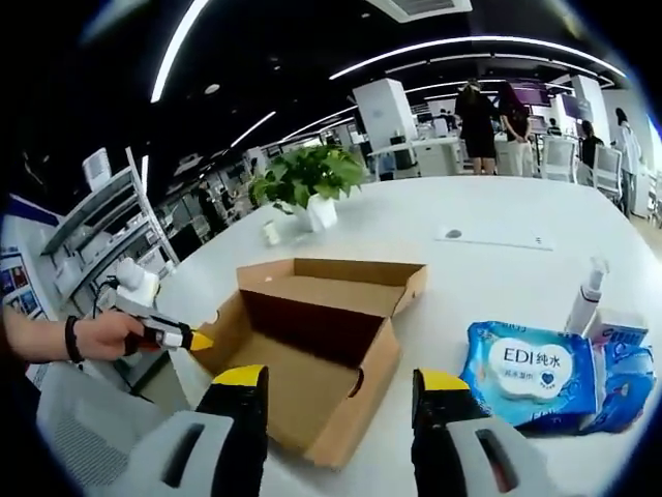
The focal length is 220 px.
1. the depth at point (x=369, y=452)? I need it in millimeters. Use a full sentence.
Point (x=369, y=452) lies at roughly 166 mm from the camera.
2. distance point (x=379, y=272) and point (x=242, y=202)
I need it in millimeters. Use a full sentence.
The straight-line distance between point (x=379, y=272) and point (x=242, y=202) is 5319 mm.
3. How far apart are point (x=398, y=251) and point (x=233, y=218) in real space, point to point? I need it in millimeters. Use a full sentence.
The distance of point (x=398, y=251) from point (x=233, y=218) is about 5125 mm.
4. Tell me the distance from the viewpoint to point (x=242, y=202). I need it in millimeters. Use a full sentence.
From the viewpoint of this photo, point (x=242, y=202) is 4825 mm away.
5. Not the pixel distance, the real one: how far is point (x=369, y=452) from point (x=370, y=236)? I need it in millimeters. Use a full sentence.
The distance from point (x=369, y=452) to point (x=370, y=236) is 503 mm.
